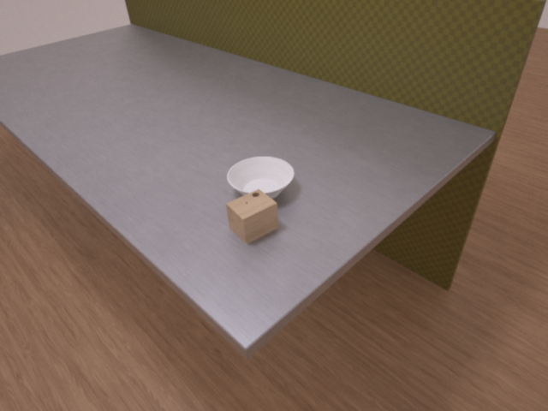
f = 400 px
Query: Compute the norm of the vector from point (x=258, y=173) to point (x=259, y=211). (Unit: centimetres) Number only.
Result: 21.2
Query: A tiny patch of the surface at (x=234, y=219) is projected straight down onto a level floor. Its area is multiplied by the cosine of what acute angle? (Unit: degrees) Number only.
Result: 90
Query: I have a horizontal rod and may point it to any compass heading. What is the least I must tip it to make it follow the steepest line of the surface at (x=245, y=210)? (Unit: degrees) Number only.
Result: 0
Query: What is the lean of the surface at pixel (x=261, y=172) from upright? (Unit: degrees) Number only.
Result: 37
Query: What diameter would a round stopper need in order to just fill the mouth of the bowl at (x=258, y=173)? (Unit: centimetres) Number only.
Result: 14.5
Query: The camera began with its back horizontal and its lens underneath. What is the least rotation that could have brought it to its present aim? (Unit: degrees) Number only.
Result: 52
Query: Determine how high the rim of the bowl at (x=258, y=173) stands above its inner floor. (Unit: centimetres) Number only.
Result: 4.2
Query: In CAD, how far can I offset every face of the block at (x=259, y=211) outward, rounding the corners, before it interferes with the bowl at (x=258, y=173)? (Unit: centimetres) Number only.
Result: 0.8
